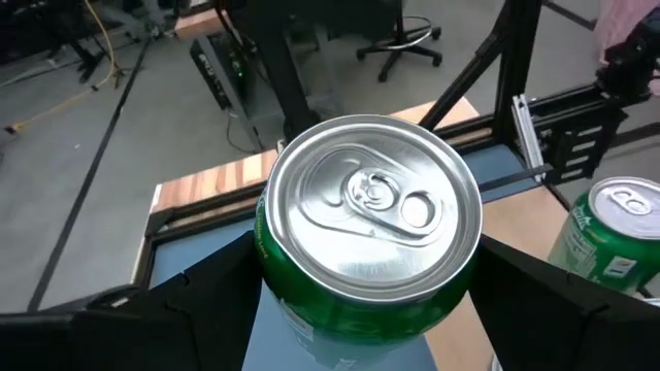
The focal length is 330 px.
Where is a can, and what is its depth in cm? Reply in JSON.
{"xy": [368, 242], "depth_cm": 9.6}
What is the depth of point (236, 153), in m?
2.22
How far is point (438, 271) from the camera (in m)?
0.10
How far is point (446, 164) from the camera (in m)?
0.11
